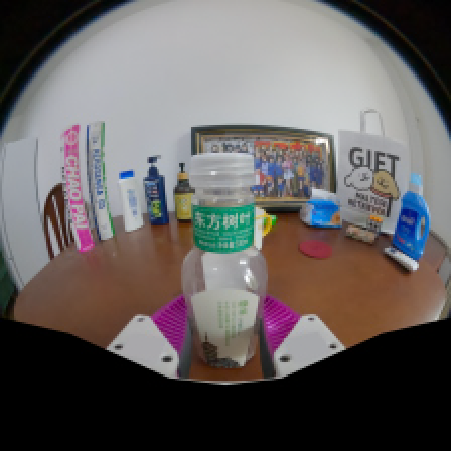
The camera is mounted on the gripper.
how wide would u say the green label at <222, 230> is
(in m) 0.033
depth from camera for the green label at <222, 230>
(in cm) 9.4
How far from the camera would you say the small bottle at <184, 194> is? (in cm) 55.7
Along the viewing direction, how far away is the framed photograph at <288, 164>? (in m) 0.638
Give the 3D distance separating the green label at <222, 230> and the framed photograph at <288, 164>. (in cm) 64.5
